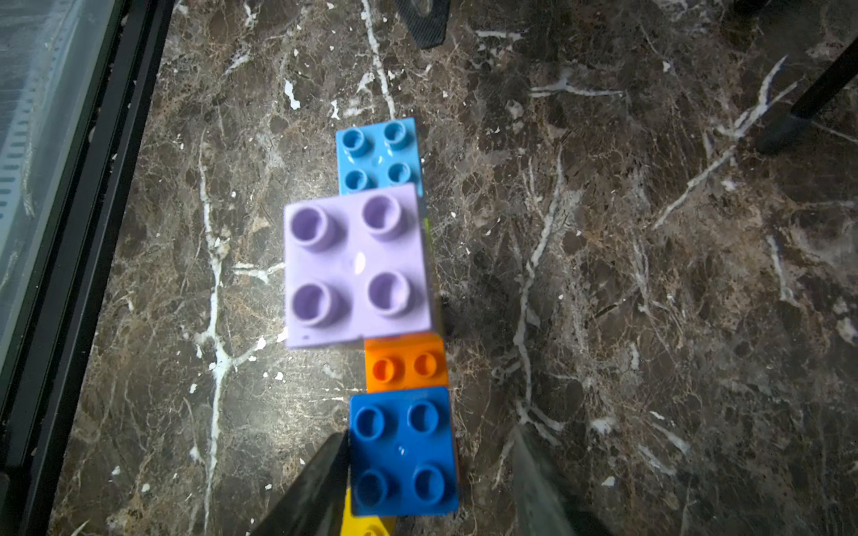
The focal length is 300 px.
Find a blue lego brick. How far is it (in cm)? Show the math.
Location: (376, 149)
Endpoints: (337, 164), (420, 157)
Size in the image = √((420 − 337)² + (164 − 157)²) = 83 px
Actual size ≈ 2.8 cm
Distance = focal length × actual size ÷ size in the image = 300 × 2.8 ÷ 83 = 10.1 cm
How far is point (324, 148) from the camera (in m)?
0.253
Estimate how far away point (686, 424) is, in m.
0.190
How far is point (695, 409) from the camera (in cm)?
19.1
